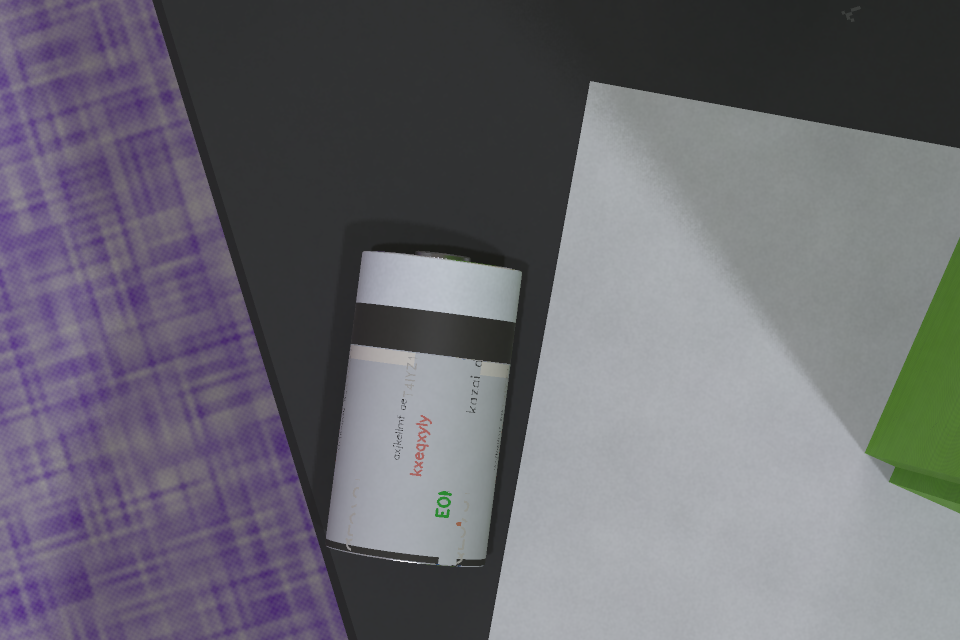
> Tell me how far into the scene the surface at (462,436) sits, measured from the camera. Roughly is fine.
56 centimetres.
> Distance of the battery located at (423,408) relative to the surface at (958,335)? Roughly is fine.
11 centimetres.
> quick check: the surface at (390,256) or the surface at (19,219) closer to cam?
The surface at (390,256).
